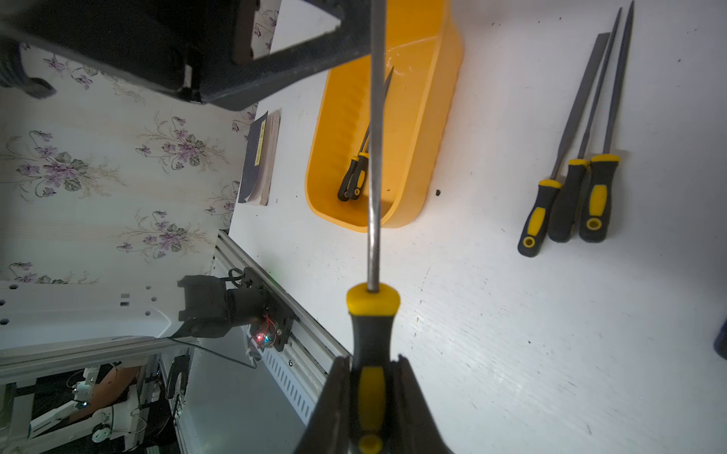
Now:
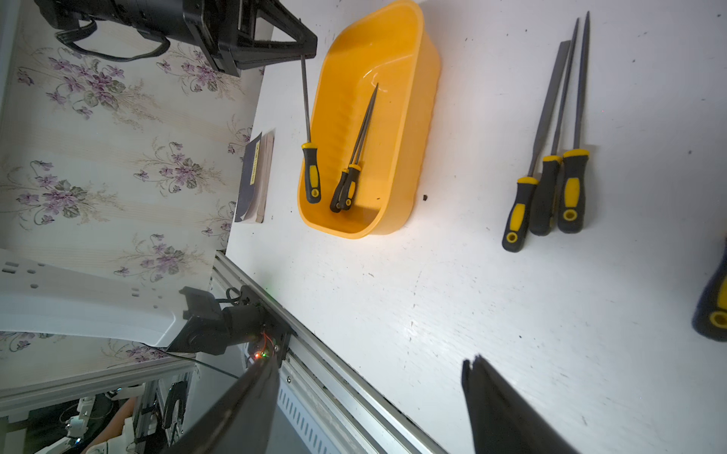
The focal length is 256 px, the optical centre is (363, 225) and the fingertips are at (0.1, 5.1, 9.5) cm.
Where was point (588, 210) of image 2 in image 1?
[613, 219]
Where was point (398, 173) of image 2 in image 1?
[414, 166]
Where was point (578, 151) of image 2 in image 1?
[607, 156]
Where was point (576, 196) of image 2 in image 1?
[602, 204]
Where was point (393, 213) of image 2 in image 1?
[404, 207]
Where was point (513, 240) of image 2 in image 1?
[530, 244]
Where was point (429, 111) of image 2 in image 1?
[448, 101]
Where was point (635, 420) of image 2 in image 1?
[641, 433]
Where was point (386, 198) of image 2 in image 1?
[399, 192]
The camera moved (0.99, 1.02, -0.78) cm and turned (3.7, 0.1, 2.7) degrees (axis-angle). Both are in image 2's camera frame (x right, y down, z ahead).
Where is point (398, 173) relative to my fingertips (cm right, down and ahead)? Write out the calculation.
Same point in image 1: (414, 166)
Lens distortion: small
Corrected for the turn = (414, 166) rotated by (-3.7, -0.1, -2.7) degrees = (410, 181)
Parallax in x = 410 − 398 = 12 px
Pixels from centre = 410 − 363 = 47 px
Depth = (focal length × move right − pixels from centre × move ahead) ÷ parallax = (256 × 0.99 − 47 × (-0.78)) ÷ 12 = (253.44 − (-36.66)) ÷ 12 = 290.1 ÷ 12 = 24.2 cm
Right of the camera ≈ 3.3 cm
Down from the camera ≈ -4.7 cm
From the fingertips = (right, down, depth) − fingertips = (3.3, -4.7, 24.2) − (0.1, 5.1, 9.5) = (3.2, -9.8, 14.7) cm
If I closed now, would that point be between the fingertips? no
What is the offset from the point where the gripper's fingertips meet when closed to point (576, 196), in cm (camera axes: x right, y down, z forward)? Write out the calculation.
Same point in image 1: (602, 204)
Lens distortion: small
Corrected for the turn = (602, 204) rotated by (-3.7, -0.1, -2.7) degrees = (599, 209)
Parallax in x = 599 − 576 = 23 px
Pixels from centre = 599 − 363 = 236 px
Depth = (focal length × move right − pixels from centre × move ahead) ÷ parallax = (256 × 0.99 − 236 × (-0.78)) ÷ 23 = (253.44 − (-184.08)) ÷ 23 = 437.52 ÷ 23 = 19.0 cm
Right of the camera ≈ 15.8 cm
Down from the camera ≈ -2.0 cm
From the fingertips = (right, down, depth) − fingertips = (15.8, -2.0, 19.0) − (0.1, 5.1, 9.5) = (15.7, -7.1, 9.5) cm
If I closed now, would that point be between the fingertips? no
